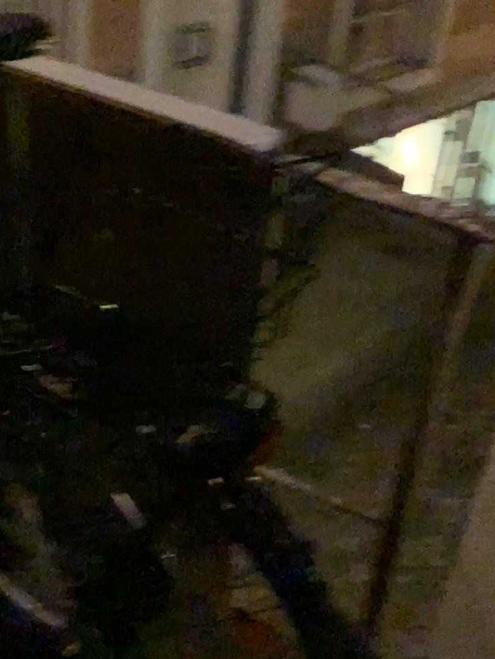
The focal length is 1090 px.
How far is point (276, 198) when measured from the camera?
1.31 m

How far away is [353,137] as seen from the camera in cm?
121

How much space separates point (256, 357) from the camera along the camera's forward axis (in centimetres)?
120

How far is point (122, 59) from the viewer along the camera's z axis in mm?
1399

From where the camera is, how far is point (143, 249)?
1.49 meters
